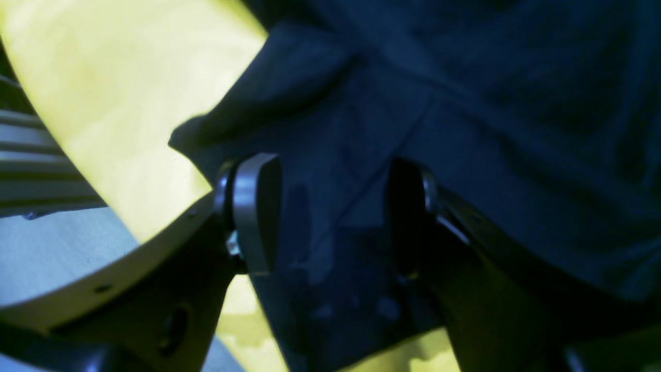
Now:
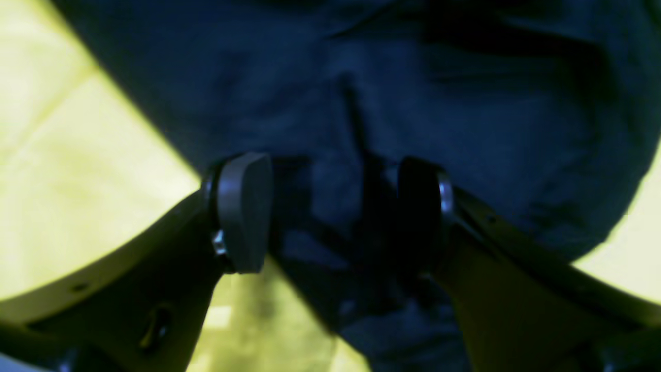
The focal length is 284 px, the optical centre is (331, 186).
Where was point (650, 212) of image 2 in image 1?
out of view
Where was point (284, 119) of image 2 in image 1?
[411, 78]
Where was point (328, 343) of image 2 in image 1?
hidden
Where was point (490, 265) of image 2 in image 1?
on the gripper
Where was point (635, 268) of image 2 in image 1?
out of view
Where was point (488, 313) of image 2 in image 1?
on the gripper
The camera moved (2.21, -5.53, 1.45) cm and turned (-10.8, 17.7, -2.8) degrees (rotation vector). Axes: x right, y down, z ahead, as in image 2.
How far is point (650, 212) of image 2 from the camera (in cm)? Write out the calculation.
Match in image 1: out of view, so can't triangulate
Depth by eye ≈ 23.7 cm
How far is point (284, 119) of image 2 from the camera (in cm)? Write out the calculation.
Match in image 1: (411, 78)
Lens distortion: small
Without the rotation = (411, 78) rotated by (10.8, -17.7, 2.8) degrees = (331, 19)
Parallax in y = 19 − 119 = -100 px
Pixels from centre = 19 − 186 = -167 px
Depth = (focal length × move down − pixels from centre × move ahead) ÷ parallax = (284 × (-5.53) − (-167) × 1.45) ÷ (-100) = (-1570.52 − (-242.15)) ÷ (-100) = -1328.37 ÷ (-100) = 13.3 cm
